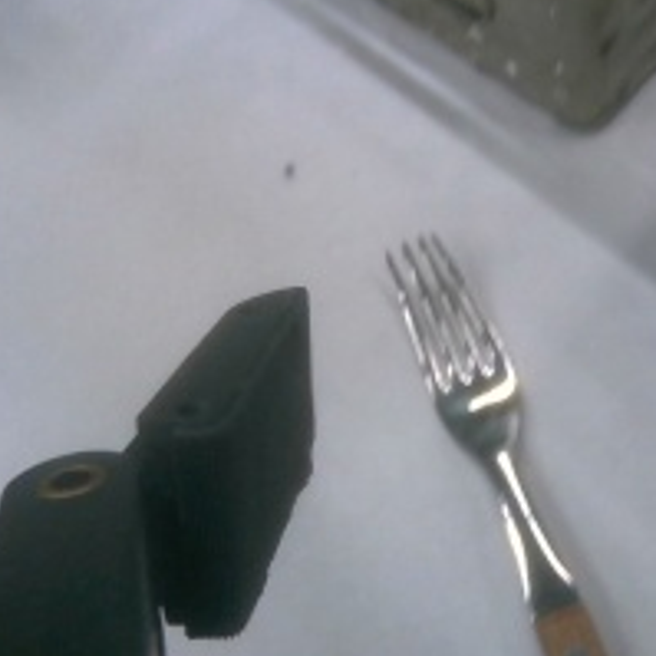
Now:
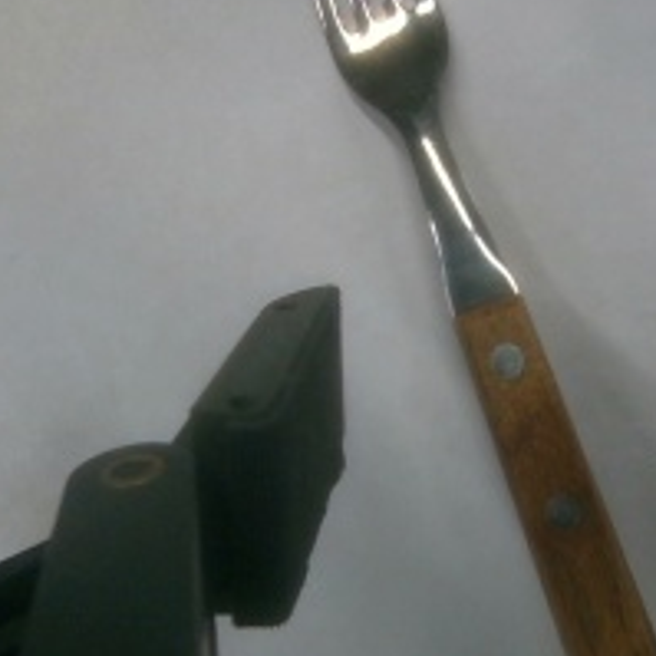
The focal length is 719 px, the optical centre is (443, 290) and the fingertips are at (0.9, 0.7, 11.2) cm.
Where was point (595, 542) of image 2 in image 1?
out of view
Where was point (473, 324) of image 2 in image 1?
[548, 628]
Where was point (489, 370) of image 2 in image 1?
out of view
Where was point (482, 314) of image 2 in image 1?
[555, 620]
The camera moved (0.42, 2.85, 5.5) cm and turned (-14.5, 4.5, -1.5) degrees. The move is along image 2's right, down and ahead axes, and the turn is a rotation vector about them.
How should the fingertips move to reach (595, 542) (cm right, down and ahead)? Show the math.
Match in image 1: out of view, so can't triangulate
Depth ≈ 12.1 cm
Right of the camera = (x - centre x) * depth / focal length = (595 - 443) * 12.1 / 719 = 2.6 cm
Down from the camera = (y - centre y) * depth / focal length = (542 - 290) * 12.1 / 719 = 4.2 cm
From the fingertips = (right, down, depth) - fingertips = (2.6, 4.2, 12.1) - (0.9, 0.7, 11.2) = (1.7, 3.5, 0.9) cm
If I closed now, would that point be between the fingertips? no
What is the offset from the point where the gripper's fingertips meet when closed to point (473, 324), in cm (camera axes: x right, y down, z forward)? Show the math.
Match in image 1: (548, 628)
Lens distortion: small
Without the rotation = (548, 628) rotated by (14.5, -4.5, 1.5) degrees = (479, 426)
Parallax in y = 426 - 324 = 102 px
Pixels from centre = 426 - 290 = 136 px
Depth = (focal length * move down - pixels from centre * move ahead) / parallax = (719 * 2.85 - 136 * 5.5) / 102 = (2049.15 - 748) / 102 = 1301.15 / 102 = 12.8 cm
Right of the camera = (x - centre x) * depth / focal length = (473 - 443) * 12.8 / 719 = 0.5 cm
Down from the camera = (y - centre y) * depth / focal length = (324 - 290) * 12.8 / 719 = 0.6 cm
From the fingertips = (right, down, depth) - fingertips = (0.5, 0.6, 12.8) - (0.9, 0.7, 11.2) = (-0.4, -0.1, 1.6) cm
If I closed now, would that point be between the fingertips? maybe
